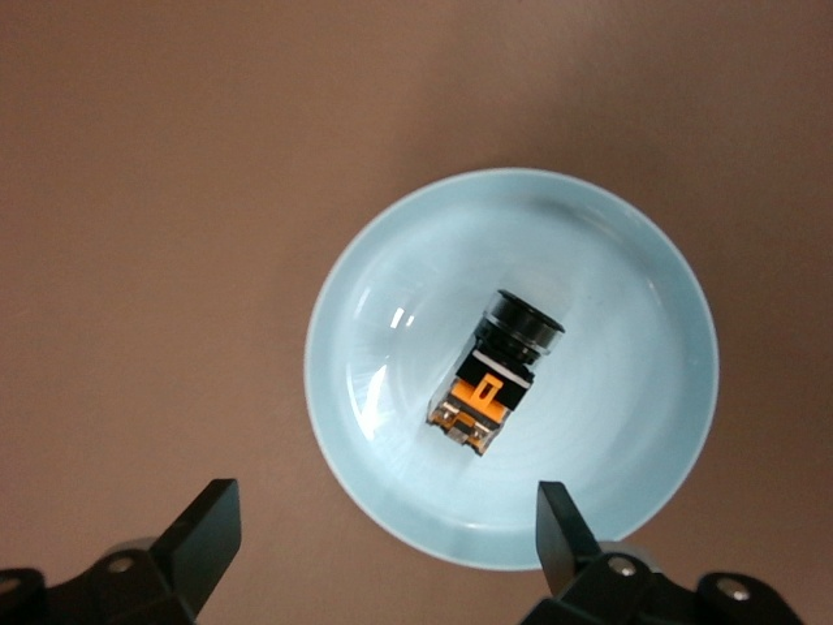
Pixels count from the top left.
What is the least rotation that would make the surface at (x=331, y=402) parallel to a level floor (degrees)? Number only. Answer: 28
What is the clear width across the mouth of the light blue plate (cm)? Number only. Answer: 17.5
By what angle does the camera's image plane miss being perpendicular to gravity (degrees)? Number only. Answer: 8
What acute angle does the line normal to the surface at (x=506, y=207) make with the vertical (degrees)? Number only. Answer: 11
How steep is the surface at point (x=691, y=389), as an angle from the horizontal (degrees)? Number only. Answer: 27
